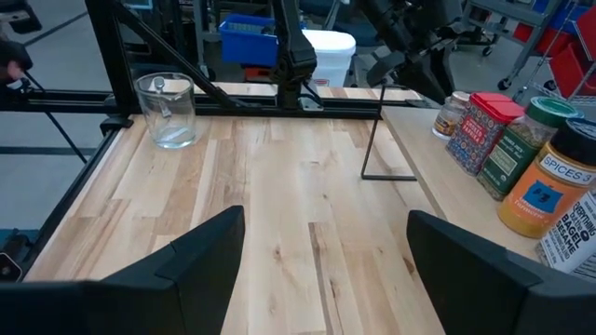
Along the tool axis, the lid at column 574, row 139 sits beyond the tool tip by 14 centimetres.
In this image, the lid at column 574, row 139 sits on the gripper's right.
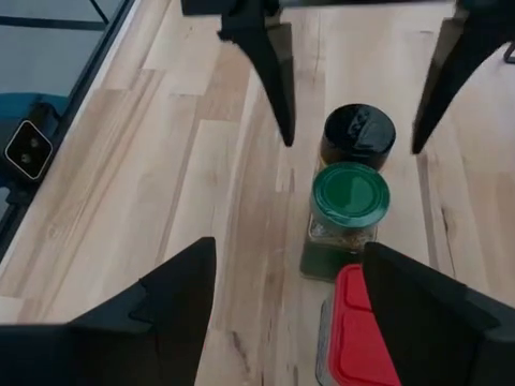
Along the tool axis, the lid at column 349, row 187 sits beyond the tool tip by 10 centimetres.
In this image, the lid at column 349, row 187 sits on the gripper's right.
